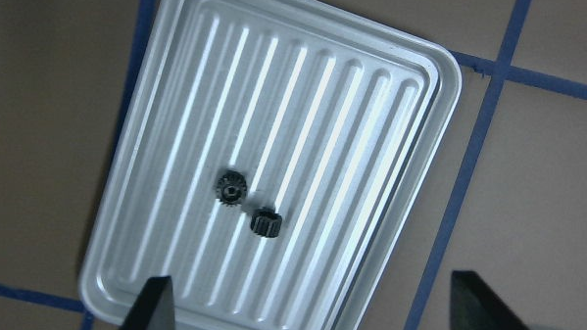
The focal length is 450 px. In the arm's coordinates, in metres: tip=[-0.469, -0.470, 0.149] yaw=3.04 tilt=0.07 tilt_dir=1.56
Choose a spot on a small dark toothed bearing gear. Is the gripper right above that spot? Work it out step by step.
Small dark toothed bearing gear: pixel (230, 184)
Where the gripper would land: (292, 170)
Gap right in the image ≈ -0.042 m
Gap up in the image ≈ -0.006 m
Image right, in the arm's axes = (cos(yaw), sin(yaw)) = (cos(3.04), sin(3.04)) = (-0.995, 0.101)
Image up, in the arm's axes = (-sin(yaw), cos(yaw)) = (-0.101, -0.995)
Move = gap right * image right + gap up * image up = -0.042 * (-0.995, 0.101) + (-0.006) * (-0.101, -0.995) = (0.042, 0.002) m
New position = tip + move = (-0.469, -0.470) + (0.042, 0.002) = (-0.427, -0.468) m
Length of the move = sqrt(0.042^2 + 0.002^2) = 0.042 m
Lined up (within 0.02 m)? 0.042 >= 0.02, so no
